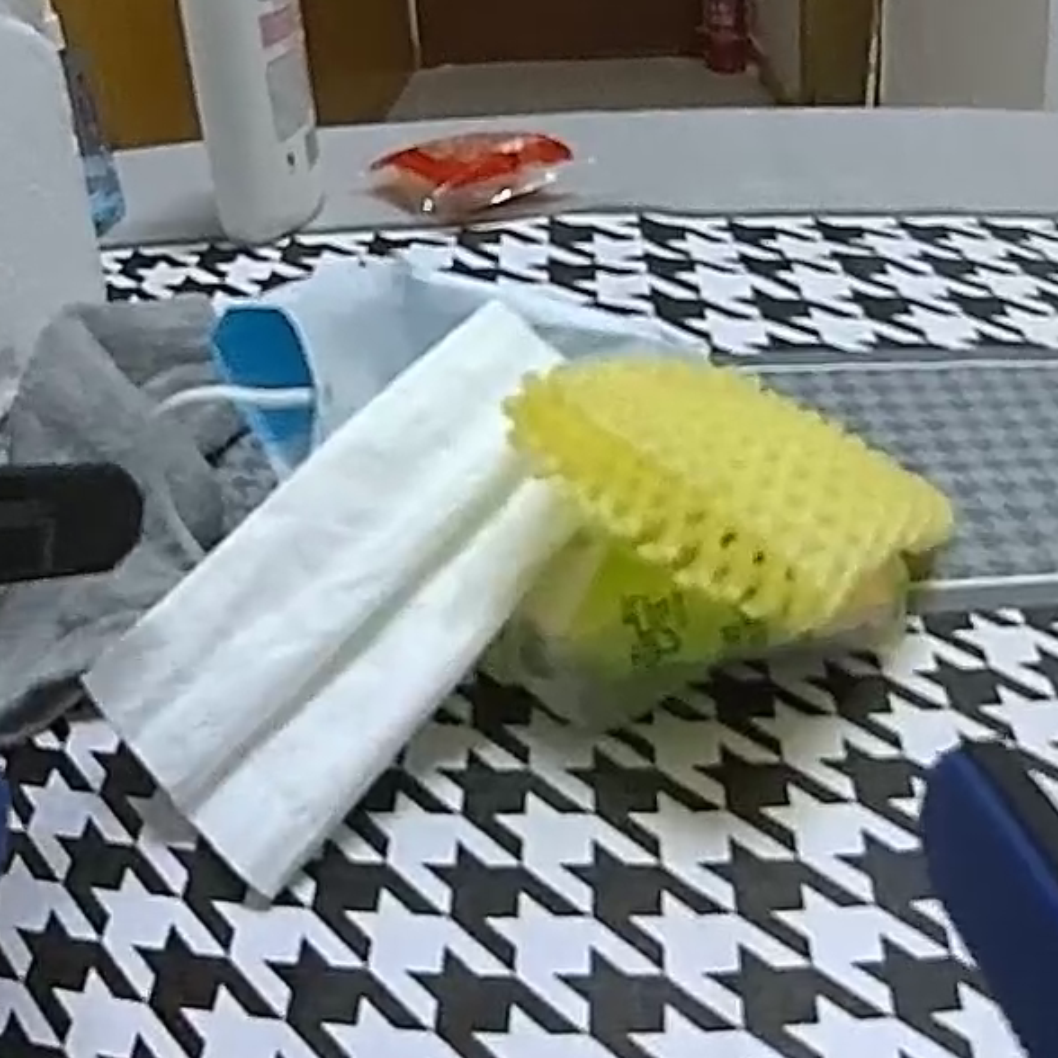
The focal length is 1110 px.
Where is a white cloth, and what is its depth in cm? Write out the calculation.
Location: (283, 675)
Edges: (277, 494), (461, 678)
Size in the image = √((461 − 277)² + (678 − 494)²) = 260 px
Real size ≈ 5.0 cm
Distance = focal length × real size ÷ size in the image = 1110 × 5.0 ÷ 260 = 21.3 cm
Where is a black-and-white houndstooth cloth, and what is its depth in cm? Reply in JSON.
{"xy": [684, 918], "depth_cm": 17.2}
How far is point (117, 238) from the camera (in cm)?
48.3
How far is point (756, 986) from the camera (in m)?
0.158
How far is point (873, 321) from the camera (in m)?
0.350
